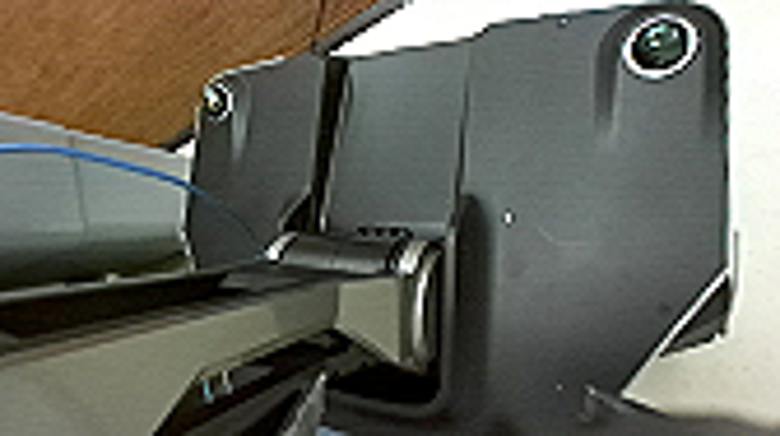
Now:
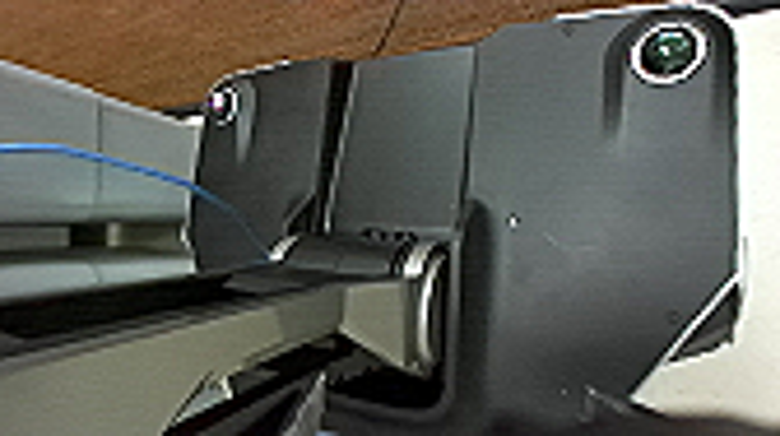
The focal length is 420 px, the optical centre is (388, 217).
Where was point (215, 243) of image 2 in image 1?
on the gripper
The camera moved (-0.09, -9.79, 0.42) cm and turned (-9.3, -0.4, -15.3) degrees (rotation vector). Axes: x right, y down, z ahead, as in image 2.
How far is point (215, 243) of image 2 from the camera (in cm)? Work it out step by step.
Same point in image 1: it moves with the camera, so can't triangulate
Depth ≈ 58.6 cm
